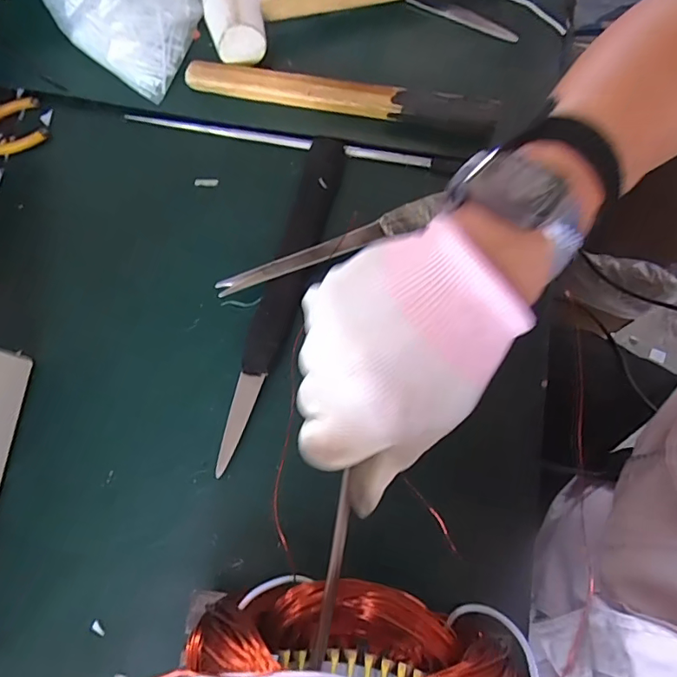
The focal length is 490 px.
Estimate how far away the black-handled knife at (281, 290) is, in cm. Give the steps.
Edge pixels: (333, 139), (220, 477)
Real span across the view ≈ 27.3 cm
Span in the image = √((333 - 220)² + (477 - 139)²) = 356 px
Distance = focal length × real span / span in the image = 490 × 27.3 / 356 = 37.6 cm
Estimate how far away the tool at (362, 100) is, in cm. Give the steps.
Edge pixels: (183, 76), (497, 118)
Real span across the view ≈ 26.1 cm
Span in the image = √((497 - 183)² + (118 - 76)²) = 317 px
Distance = focal length × real span / span in the image = 490 × 26.1 / 317 = 40.3 cm
